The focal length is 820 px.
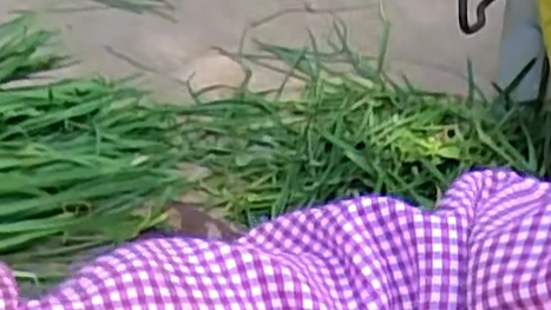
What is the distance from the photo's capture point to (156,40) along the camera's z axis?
4.206ft

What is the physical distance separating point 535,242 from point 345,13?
1116 mm

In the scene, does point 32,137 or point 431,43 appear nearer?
point 32,137

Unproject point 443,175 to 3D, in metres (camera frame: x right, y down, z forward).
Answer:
(0.182, 0.023, 0.900)

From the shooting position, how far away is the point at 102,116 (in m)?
0.745

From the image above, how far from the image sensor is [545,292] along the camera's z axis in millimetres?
267

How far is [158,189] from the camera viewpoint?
0.728m

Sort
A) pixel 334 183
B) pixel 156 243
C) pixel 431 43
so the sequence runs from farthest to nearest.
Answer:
pixel 431 43 → pixel 334 183 → pixel 156 243

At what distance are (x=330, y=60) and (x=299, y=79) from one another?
7.2 cm

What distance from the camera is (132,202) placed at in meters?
0.707

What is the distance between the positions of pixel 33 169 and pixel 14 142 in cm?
3.2

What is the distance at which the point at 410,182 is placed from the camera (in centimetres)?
90.8

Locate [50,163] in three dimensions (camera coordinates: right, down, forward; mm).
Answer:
(-193, 7, 691)

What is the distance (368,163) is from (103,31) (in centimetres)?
53.4

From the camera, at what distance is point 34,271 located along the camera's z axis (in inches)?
25.62

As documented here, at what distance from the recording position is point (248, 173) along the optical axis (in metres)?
1.053

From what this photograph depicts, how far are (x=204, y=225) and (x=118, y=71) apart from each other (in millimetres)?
547

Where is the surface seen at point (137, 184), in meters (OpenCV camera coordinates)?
(-0.123, 0.026, 0.723)

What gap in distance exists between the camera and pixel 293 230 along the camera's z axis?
0.350 m

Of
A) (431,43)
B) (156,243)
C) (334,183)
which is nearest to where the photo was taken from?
(156,243)

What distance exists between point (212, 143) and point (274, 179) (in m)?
0.125

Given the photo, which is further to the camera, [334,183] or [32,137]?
[334,183]
